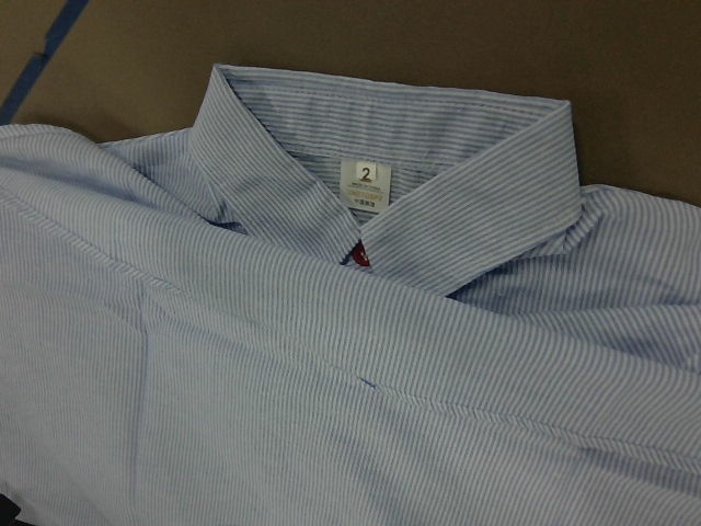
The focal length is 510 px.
I'm wondering how far the spot at pixel (199, 478) is from the spot at pixel (47, 281). Give it in cm. Format: JSON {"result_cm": 16.0}
How much distance separates the camera from the spot at pixel (199, 478), in cm? Format: JSON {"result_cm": 32.7}
Find the depth of the spot at pixel (242, 229). Give it in cm. Format: JSON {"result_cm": 27.3}
From where this photo was taken, how far away is the spot at pixel (79, 99), in cm? Format: JSON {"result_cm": 28.4}
